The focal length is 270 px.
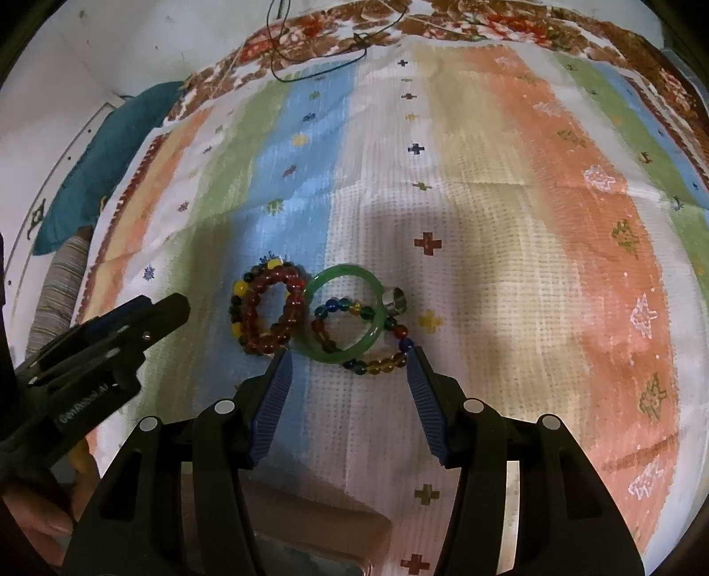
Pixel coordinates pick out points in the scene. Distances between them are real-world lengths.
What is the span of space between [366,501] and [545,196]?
0.265 meters

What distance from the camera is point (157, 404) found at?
20.2cm

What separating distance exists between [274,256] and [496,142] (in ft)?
0.781

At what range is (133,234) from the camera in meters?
0.352

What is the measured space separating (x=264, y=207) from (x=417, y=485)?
0.894 ft

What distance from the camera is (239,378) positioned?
19.6 cm

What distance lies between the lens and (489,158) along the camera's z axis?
204 mm

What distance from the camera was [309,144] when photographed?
0.283 meters

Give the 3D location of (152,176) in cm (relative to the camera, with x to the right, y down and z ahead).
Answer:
(-42.7, -24.0, 42.4)

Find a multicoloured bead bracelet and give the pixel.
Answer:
(380, 365)

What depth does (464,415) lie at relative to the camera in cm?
7.1

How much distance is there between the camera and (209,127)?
409mm

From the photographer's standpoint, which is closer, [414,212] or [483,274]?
[483,274]

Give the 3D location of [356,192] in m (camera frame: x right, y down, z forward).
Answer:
(0.003, -0.084, 0.228)

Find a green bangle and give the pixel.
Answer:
[346,314]

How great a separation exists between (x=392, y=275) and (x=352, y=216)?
0.213 ft

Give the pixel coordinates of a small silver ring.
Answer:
(396, 300)

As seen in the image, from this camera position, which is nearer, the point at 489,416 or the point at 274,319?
the point at 489,416

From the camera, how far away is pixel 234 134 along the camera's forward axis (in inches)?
14.10

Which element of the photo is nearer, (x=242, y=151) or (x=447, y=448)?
(x=447, y=448)
